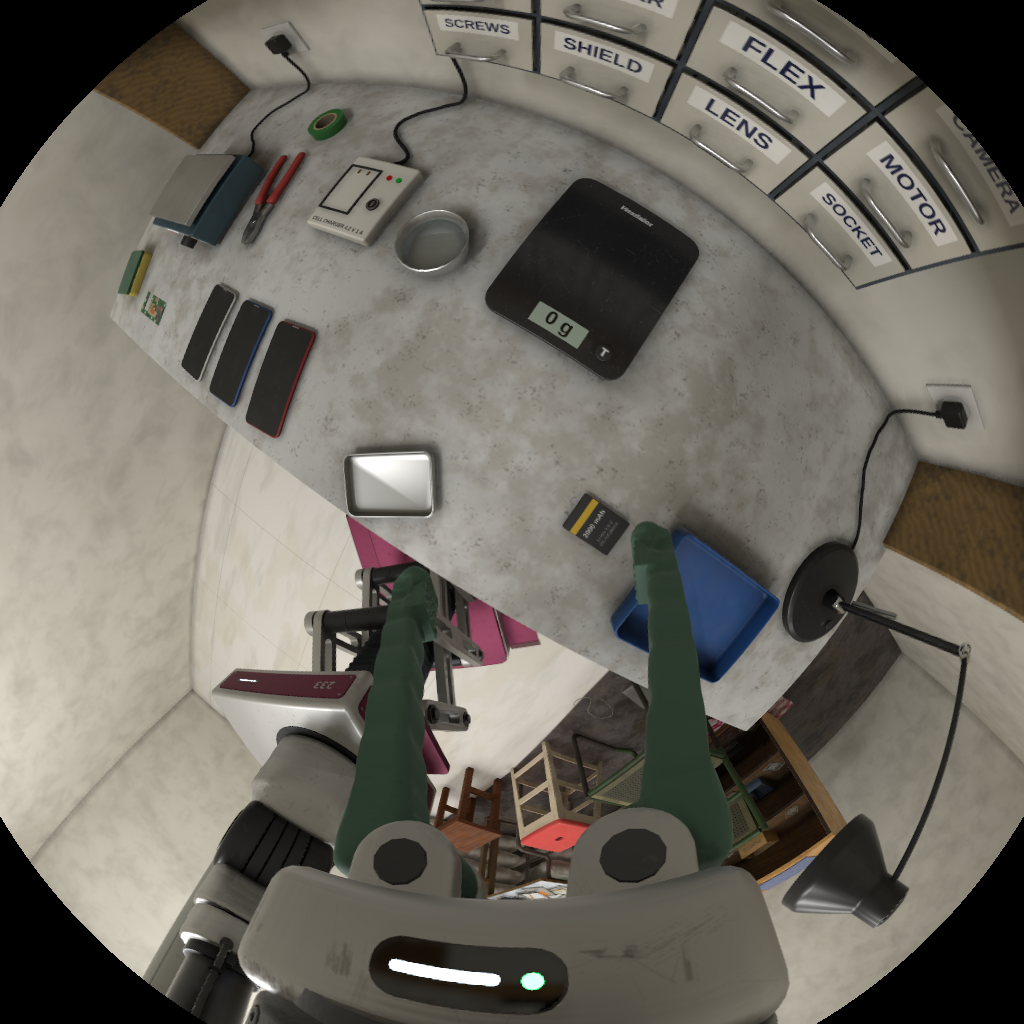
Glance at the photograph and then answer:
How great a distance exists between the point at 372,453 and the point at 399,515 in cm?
7.7

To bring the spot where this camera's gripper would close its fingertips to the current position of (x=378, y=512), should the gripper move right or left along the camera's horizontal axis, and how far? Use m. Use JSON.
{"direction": "left", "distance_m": 0.168}

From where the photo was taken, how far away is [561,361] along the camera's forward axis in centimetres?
35.9

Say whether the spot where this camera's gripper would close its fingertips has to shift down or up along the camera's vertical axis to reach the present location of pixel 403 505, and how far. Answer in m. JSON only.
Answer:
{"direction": "up", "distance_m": 0.035}

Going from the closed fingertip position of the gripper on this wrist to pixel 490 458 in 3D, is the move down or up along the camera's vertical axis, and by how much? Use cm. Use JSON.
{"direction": "up", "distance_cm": 8.5}

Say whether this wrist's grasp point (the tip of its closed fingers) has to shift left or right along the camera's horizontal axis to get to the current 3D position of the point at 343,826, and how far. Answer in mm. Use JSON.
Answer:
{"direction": "left", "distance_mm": 40}

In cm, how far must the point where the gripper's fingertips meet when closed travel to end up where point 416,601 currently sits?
5.9

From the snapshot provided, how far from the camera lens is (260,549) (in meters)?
1.350

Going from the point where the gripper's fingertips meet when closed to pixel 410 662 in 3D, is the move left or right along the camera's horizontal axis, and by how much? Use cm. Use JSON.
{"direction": "left", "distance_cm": 4.0}

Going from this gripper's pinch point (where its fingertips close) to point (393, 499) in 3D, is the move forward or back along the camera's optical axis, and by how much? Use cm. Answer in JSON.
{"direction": "forward", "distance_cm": 23.2}

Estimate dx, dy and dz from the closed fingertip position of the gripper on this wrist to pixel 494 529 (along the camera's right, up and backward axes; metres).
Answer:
(-0.029, 0.007, -0.237)

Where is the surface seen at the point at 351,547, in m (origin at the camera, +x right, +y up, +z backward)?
(-0.633, -0.140, -1.315)

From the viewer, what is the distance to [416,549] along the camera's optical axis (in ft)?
1.375

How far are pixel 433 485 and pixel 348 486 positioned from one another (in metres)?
0.108

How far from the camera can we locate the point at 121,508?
30.24 inches

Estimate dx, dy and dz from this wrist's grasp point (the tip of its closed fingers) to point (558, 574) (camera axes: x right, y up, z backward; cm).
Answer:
(4.6, -4.7, -24.6)

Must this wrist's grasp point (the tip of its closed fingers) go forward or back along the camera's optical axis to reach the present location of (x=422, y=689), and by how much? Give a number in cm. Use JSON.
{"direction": "back", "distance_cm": 7.0}

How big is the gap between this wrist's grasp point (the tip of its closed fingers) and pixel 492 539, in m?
0.242

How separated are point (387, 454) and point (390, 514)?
6.9 centimetres

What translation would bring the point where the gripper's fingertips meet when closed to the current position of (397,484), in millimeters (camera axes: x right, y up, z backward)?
(-141, 59, -228)
